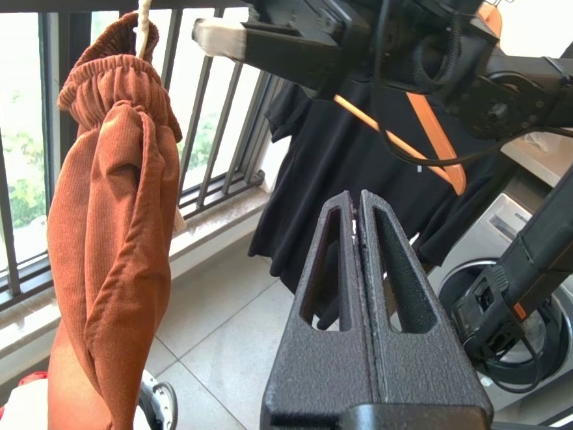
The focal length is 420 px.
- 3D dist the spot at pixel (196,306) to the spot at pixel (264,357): 0.30 meters
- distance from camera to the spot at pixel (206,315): 1.48 meters
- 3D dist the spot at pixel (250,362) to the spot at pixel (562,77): 1.32 meters
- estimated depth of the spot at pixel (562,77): 0.32 meters
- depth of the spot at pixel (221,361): 1.40 meters
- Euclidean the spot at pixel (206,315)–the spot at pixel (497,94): 1.32 meters
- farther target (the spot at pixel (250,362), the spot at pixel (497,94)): The spot at pixel (250,362)
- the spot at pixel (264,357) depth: 1.47 meters
